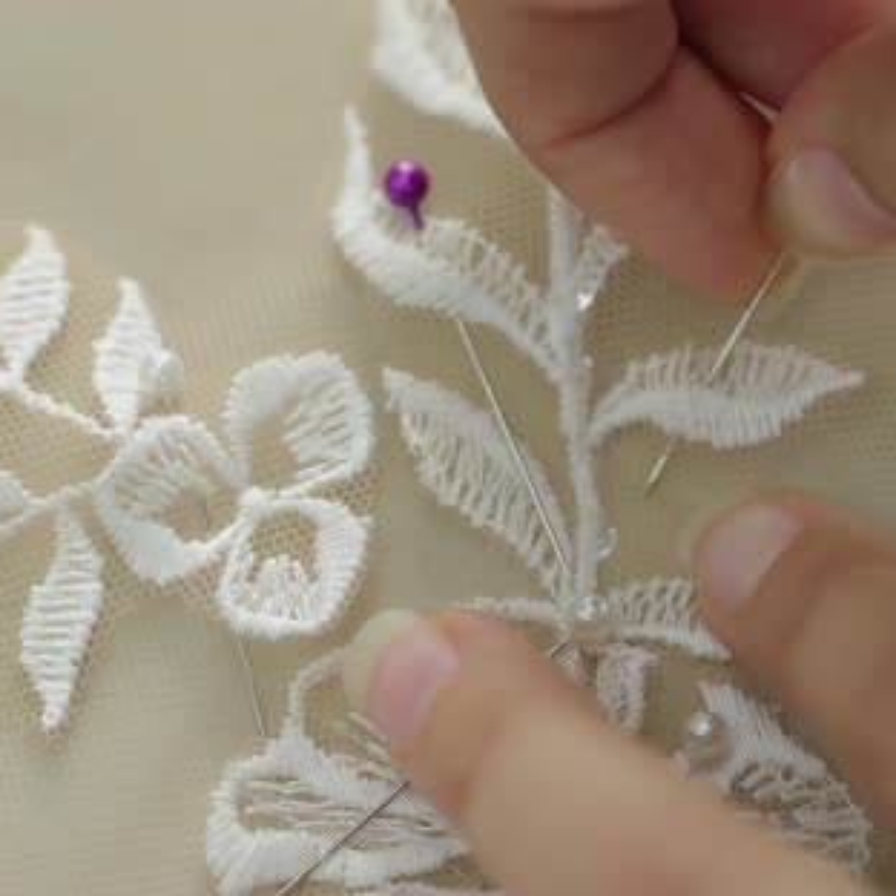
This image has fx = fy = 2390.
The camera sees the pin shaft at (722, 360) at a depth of 211 mm.
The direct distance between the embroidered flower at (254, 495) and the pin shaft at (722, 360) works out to 43 mm.
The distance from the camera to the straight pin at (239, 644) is 209 mm.
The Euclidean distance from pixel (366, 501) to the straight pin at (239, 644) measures 17 mm.
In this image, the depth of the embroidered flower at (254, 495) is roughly 211 mm.
